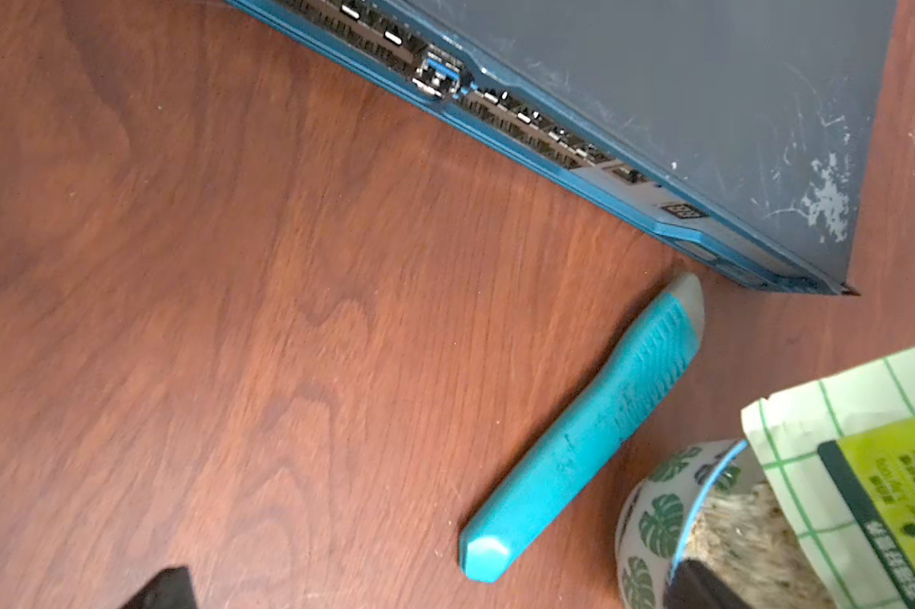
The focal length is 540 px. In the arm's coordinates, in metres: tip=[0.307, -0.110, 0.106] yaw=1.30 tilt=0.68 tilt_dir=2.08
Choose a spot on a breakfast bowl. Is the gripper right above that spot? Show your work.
Breakfast bowl: at (648, 531)
Going straight down, the gripper lands at: (296, 439)
Gap right in the picture ≈ 0.129 m
Gap up in the picture ≈ -0.044 m
Picture right, in the arm's axes = (cos(yaw), sin(yaw)) = (cos(1.30), sin(1.30)) = (0.267, 0.964)
Picture up, in the arm's axes = (-sin(yaw), cos(yaw)) = (-0.964, 0.267)
Move = gap right × picture right + gap up × picture up = 0.129 × (0.267, 0.964) + (-0.044) × (-0.964, 0.267) = (0.077, 0.113) m
Target = tip + move = (0.307, -0.110) + (0.077, 0.113) = (0.384, 0.003) m
Distance to move = √(0.077² + 0.113²) = 0.137 m
Lined up (within 0.02 m)? 0.137 ≥ 0.02, so no
